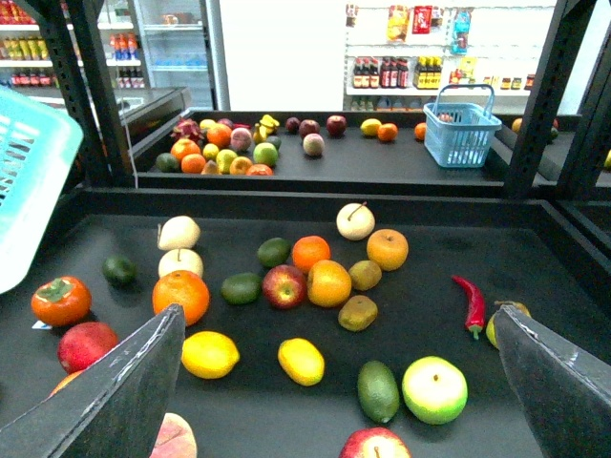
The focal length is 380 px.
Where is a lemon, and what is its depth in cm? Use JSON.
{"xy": [211, 354], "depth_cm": 55.6}
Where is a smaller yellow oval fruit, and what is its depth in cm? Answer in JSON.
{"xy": [303, 361], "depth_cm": 55.6}
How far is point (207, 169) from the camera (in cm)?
113.5
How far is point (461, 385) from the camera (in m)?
0.49
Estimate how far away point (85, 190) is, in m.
0.99
